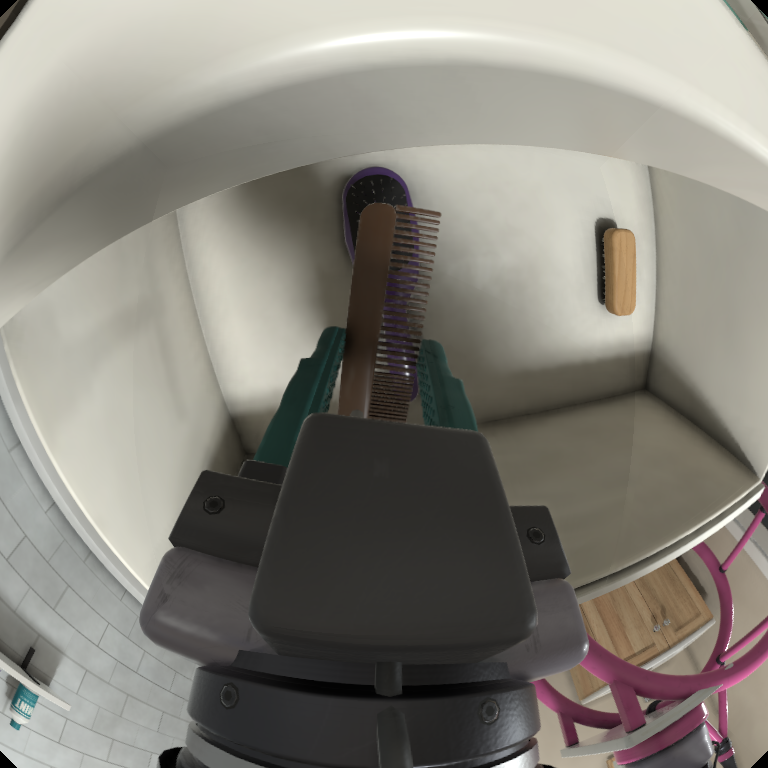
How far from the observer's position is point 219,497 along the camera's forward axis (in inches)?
2.21

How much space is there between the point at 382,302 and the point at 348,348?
0.098 feet

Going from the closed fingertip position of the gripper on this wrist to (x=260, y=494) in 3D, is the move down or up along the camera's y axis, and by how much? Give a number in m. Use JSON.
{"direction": "down", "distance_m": 0.042}

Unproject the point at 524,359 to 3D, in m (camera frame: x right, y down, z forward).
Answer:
(0.154, -0.027, 0.327)

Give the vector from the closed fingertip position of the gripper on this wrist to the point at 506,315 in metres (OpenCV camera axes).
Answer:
(0.127, -0.051, 0.140)

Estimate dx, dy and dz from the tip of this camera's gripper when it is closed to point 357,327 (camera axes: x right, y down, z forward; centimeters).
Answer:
(-1.3, -1.0, -0.5)

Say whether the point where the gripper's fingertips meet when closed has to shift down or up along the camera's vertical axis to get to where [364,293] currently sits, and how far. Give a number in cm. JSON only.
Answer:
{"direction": "up", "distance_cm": 2.6}

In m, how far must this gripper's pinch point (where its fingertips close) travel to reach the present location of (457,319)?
0.166

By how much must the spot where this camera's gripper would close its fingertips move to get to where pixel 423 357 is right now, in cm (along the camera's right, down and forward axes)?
(2.0, 0.7, -1.7)

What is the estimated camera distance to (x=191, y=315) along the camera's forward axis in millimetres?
288

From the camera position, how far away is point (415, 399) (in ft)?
1.127

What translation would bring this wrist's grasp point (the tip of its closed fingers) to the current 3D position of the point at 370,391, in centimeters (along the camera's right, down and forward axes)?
(-0.6, 2.3, 0.8)

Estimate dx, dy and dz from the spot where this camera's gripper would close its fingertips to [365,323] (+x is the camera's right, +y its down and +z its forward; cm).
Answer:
(-0.8, -1.2, -0.5)

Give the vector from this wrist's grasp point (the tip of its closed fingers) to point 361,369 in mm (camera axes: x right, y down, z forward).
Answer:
(-11, 12, 3)

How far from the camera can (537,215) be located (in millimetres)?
266

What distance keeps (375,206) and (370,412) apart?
4.36 inches

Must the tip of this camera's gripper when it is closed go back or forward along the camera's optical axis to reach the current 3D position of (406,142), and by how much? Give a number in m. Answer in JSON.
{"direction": "back", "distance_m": 0.126}

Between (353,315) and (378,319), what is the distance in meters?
0.013

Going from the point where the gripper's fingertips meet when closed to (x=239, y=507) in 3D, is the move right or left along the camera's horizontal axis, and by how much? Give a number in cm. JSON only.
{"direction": "left", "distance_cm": 2.7}

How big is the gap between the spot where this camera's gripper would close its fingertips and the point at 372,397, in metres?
0.029
